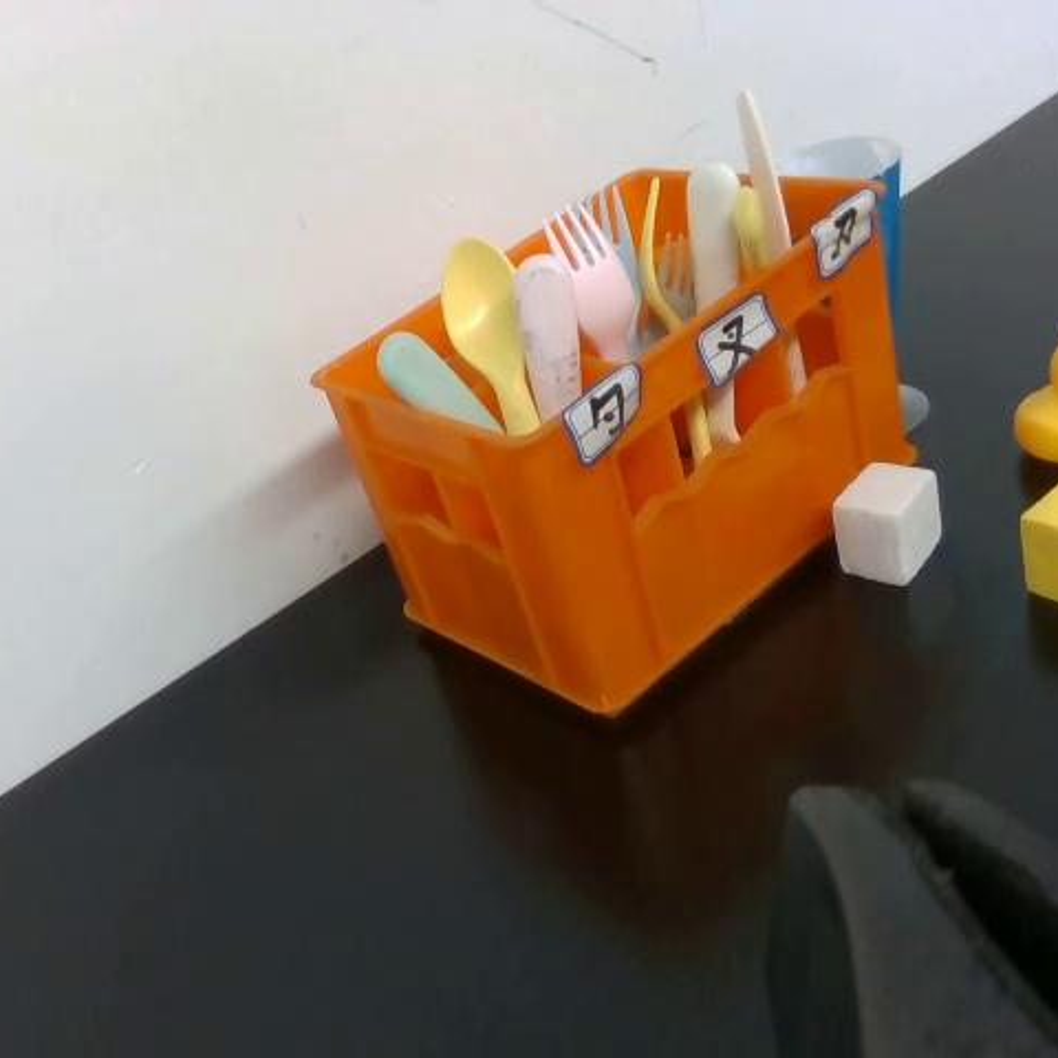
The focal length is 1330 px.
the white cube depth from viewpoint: 52.0 cm
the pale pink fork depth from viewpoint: 52.8 cm
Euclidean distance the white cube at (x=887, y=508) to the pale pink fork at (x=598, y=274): 14.4 cm
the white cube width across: 4.0 cm
